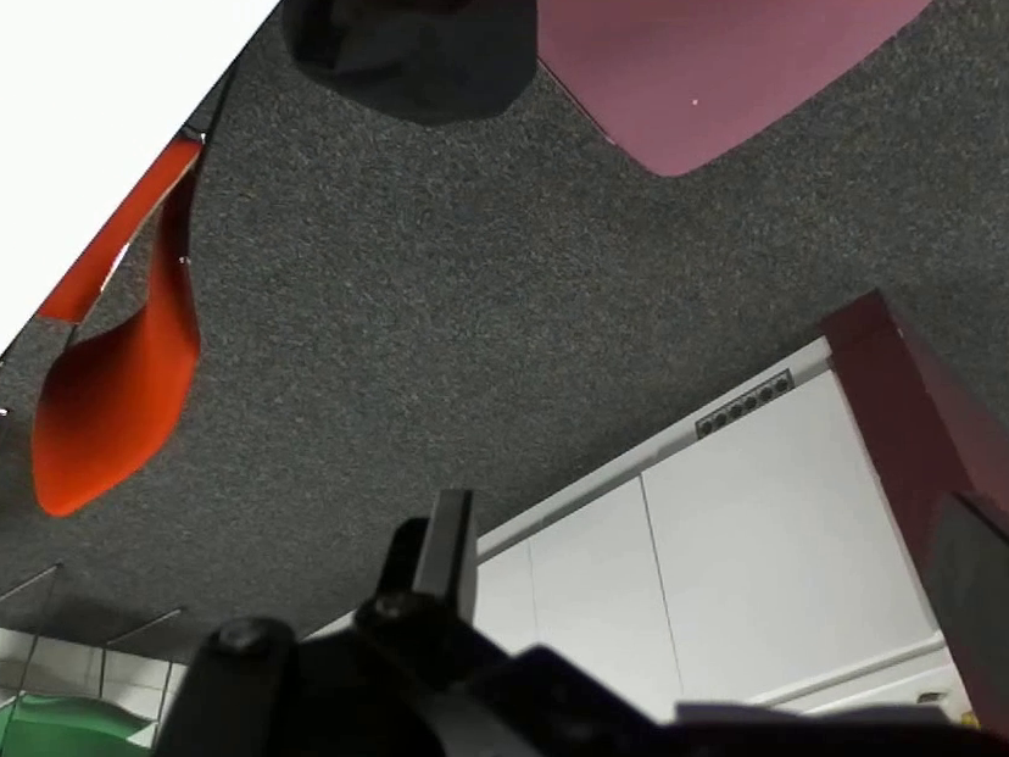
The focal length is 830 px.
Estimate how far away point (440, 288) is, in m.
1.92
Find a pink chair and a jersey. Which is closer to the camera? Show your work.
Pink chair: pixel (724, 74), depth ≈ 103.8 cm
Jersey: pixel (417, 50), depth ≈ 63.6 cm
Comparison: 63.6 < 103.8
Closer: jersey
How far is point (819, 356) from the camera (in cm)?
214.3
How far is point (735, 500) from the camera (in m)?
2.13
